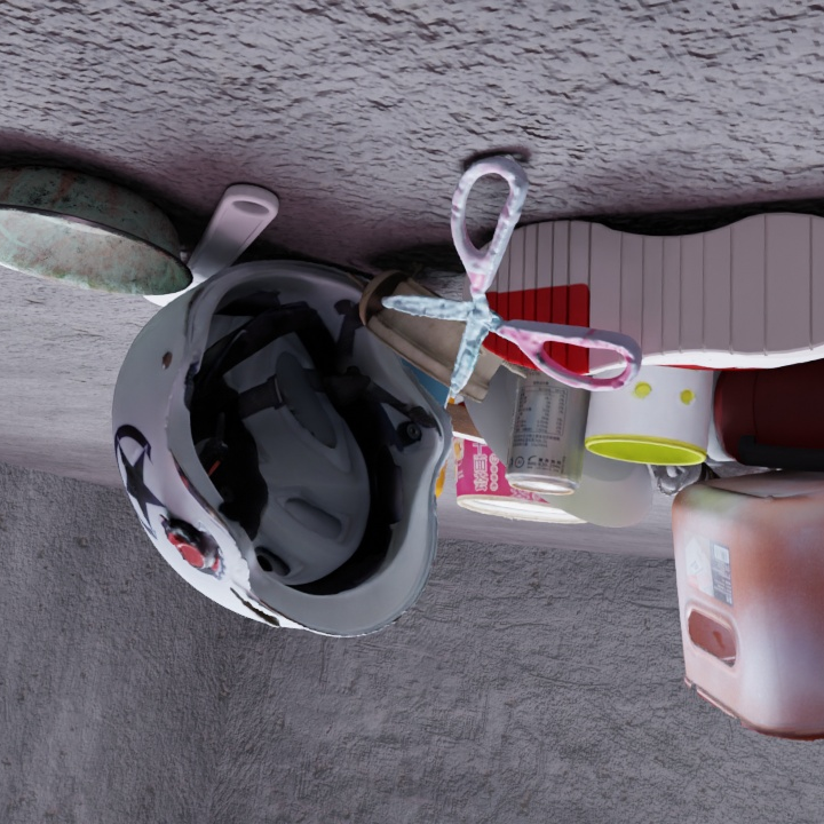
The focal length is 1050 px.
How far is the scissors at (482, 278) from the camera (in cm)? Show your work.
Opposite edges: (469, 165), (616, 390)
Actual size across the view ≈ 14.9 cm
Size in the image = √((616 − 469)² + (390 − 165)²) = 269 px
Distance = focal length × actual size / size in the image = 1050 × 14.9 / 269 = 58.2 cm
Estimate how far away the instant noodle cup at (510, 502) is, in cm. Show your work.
Opposite edges: (455, 438), (564, 524)
Actual size across the view ≈ 14.2 cm
Size in the image = √((564 − 455)² + (524 − 438)²) = 139 px
Distance = focal length × actual size / size in the image = 1050 × 14.2 / 139 = 107.3 cm
